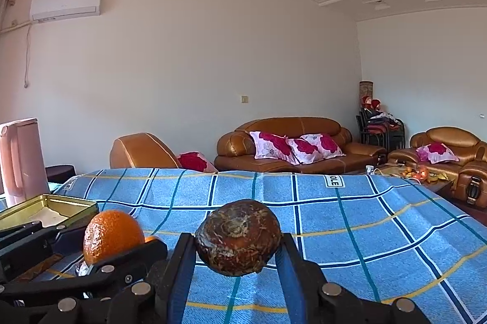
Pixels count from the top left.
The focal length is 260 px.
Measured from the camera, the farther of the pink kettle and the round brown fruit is the pink kettle.
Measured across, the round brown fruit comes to 38 millimeters.
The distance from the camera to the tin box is 451 millimeters.
